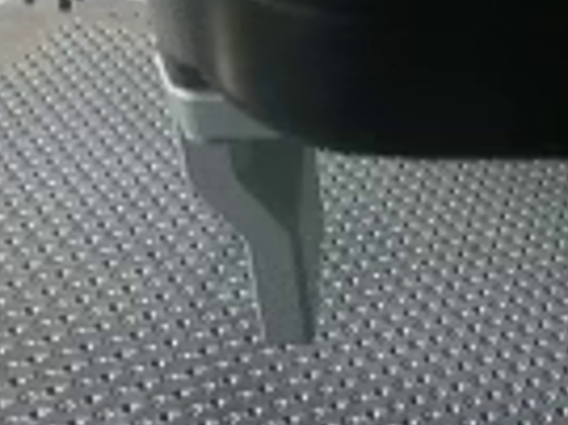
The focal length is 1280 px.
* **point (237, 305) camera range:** 75 centimetres
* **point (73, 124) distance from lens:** 92 centimetres
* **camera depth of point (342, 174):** 90 centimetres
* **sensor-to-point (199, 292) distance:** 76 centimetres
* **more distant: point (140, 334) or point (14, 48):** point (14, 48)
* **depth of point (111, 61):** 102 centimetres
